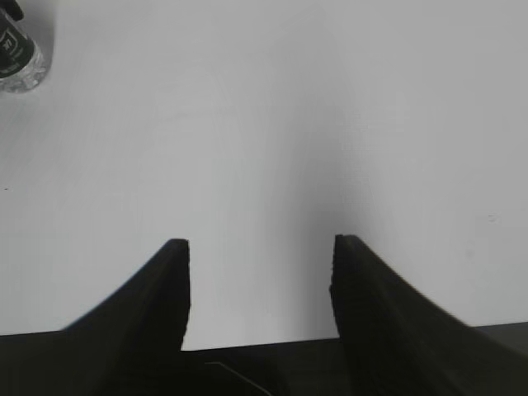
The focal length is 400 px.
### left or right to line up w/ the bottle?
left

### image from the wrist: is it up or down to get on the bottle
up

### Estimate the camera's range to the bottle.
38 cm

